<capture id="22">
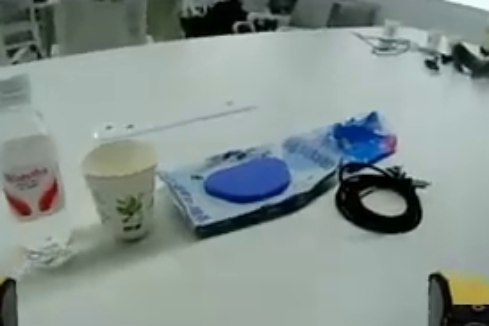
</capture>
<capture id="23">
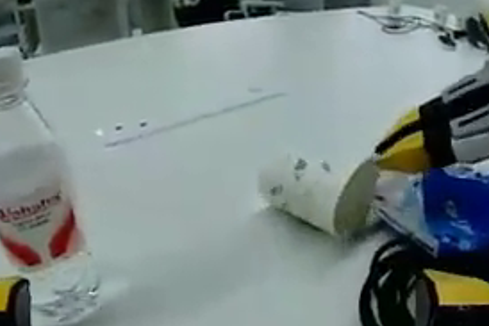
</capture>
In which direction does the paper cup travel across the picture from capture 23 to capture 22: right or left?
left

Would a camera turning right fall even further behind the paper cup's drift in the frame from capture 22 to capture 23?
no

